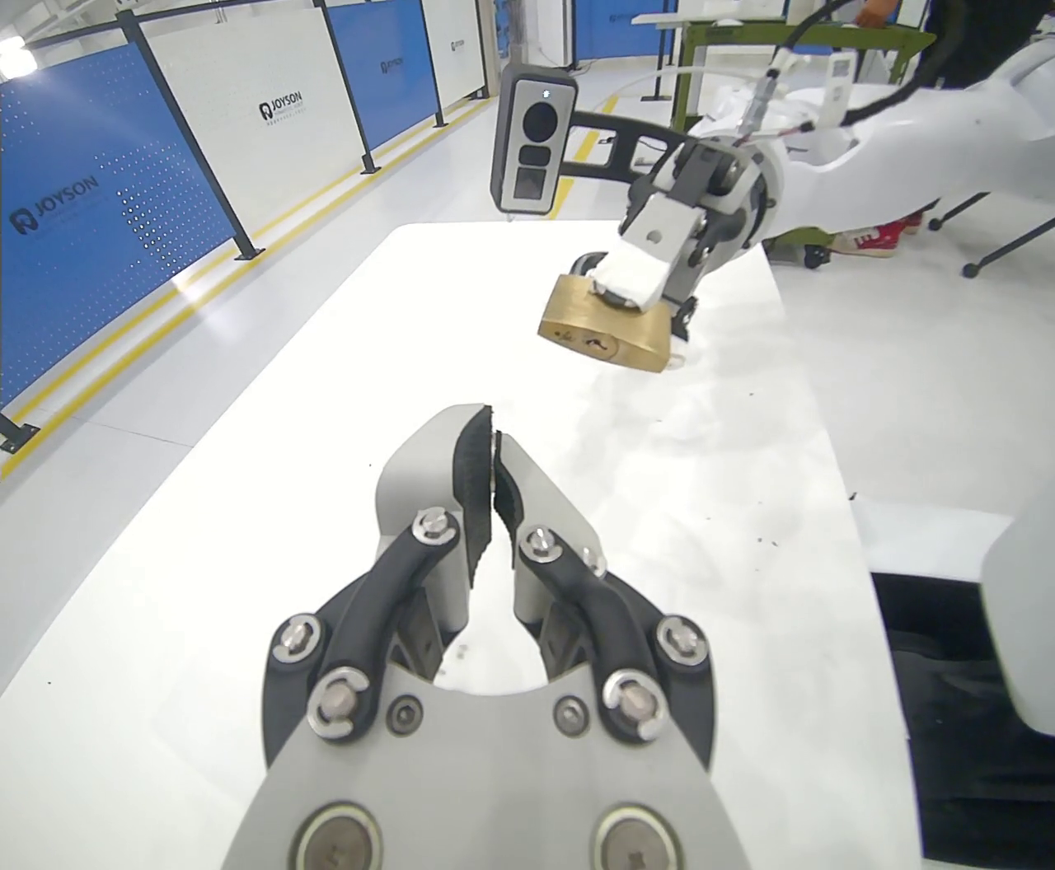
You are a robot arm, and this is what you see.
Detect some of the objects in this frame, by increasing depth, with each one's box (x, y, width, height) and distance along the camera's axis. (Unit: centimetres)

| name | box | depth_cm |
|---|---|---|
| red shoe | [830, 221, 74, 36] | 154.4 |
| white partition panel | [144, 8, 220, 225] | 215.2 |
| blue partition panel | [330, 0, 109, 149] | 288.9 |
| white partition panel | [422, 0, 63, 108] | 357.0 |
| blue partition panel | [573, 0, 90, 61] | 412.1 |
| white partition panel | [521, 0, 53, 67] | 418.7 |

